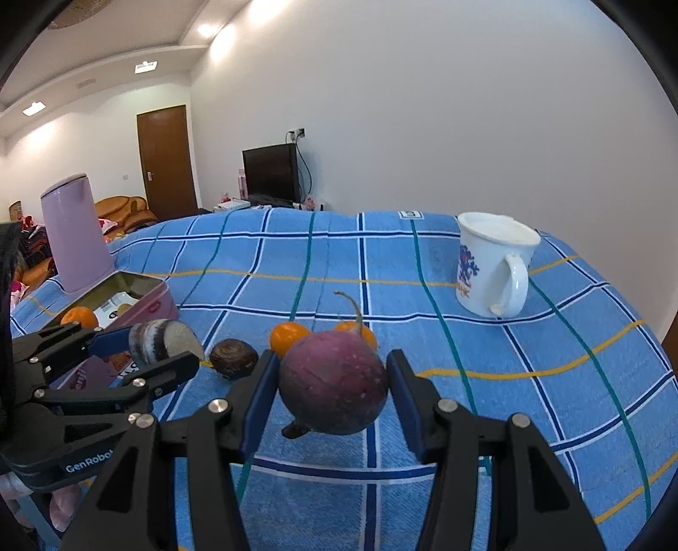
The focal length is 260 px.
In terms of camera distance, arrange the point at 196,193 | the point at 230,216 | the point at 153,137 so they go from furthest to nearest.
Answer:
the point at 196,193
the point at 153,137
the point at 230,216

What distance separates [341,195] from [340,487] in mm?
1704

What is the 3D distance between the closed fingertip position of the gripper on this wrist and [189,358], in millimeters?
87

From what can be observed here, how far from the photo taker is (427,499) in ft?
0.343

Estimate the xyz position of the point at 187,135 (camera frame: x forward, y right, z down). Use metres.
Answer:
(3.364, -2.446, -2.636)

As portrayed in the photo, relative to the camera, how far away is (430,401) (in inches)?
2.99

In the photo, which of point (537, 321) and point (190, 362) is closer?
point (190, 362)

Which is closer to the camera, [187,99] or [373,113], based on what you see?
[373,113]

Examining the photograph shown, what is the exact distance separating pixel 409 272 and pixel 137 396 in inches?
12.73

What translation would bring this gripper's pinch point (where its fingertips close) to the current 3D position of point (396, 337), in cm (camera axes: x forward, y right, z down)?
(9.9, 5.8, 0.6)

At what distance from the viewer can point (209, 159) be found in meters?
3.079

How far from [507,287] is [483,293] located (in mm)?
27

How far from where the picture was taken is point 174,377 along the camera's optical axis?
4.69 inches

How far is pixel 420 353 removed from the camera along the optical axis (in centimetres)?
20.6

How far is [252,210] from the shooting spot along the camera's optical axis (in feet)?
1.371

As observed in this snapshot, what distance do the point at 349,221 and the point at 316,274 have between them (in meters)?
0.099

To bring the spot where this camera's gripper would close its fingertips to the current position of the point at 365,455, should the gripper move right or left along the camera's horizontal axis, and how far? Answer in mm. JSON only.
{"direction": "right", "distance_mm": 20}

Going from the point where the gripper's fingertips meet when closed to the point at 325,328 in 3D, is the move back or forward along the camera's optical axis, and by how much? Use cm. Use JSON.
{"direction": "forward", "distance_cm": 12.0}

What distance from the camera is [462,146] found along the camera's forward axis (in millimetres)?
965

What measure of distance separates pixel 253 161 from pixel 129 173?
2834 millimetres

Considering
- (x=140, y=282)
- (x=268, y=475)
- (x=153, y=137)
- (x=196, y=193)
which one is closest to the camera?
(x=268, y=475)

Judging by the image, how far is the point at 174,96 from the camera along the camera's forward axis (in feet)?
9.307

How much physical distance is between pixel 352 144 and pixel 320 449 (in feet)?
5.297

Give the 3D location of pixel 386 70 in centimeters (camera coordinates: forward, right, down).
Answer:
(101.1, 29.9, -119.3)

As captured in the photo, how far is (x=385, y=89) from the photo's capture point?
3.542 feet

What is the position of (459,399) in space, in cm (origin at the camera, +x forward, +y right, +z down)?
(15.7, 9.2, 7.8)

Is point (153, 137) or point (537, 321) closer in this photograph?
point (537, 321)
